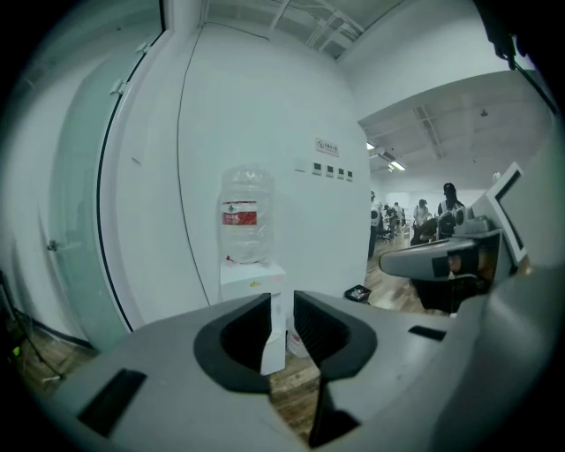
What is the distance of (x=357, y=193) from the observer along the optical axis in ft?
3.971

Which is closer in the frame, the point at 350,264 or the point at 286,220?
the point at 286,220

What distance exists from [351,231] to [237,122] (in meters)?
1.303

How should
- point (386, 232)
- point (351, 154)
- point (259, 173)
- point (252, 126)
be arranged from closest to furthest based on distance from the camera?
point (259, 173)
point (252, 126)
point (351, 154)
point (386, 232)

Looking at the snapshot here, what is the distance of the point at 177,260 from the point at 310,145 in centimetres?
118.4

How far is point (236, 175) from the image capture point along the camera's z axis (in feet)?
1.755

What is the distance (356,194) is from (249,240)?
1146 mm

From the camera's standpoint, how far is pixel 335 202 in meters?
1.092

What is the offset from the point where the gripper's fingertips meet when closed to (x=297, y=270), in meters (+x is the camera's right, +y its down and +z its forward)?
(0.108, 0.290, 0.880)

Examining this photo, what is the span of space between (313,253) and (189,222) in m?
0.889

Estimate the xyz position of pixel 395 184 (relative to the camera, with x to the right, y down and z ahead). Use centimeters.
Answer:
(456.5, -171.3, 434.4)

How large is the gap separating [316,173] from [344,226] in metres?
0.553

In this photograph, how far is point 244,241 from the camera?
0.560 meters

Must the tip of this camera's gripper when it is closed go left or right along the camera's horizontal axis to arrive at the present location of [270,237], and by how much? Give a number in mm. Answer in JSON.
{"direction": "left", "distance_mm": 66}

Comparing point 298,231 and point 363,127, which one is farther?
point 363,127

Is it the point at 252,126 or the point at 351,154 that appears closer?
the point at 252,126

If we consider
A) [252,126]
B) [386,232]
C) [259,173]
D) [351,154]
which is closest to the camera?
[259,173]

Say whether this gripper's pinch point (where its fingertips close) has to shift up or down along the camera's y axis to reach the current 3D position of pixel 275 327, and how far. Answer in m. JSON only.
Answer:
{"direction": "down", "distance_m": 0.519}

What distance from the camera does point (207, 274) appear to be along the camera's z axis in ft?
2.287

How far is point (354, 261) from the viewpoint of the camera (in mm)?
1295

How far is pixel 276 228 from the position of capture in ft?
2.892

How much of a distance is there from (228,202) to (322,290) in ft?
3.613

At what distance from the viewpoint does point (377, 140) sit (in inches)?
127.70

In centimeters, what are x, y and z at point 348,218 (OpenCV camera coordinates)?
(61.7, -7.1, 117.9)

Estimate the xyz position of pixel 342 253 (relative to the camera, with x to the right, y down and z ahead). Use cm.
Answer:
(56.4, 26.5, 119.3)

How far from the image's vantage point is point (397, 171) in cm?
417.7

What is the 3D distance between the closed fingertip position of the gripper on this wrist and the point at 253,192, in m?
0.499
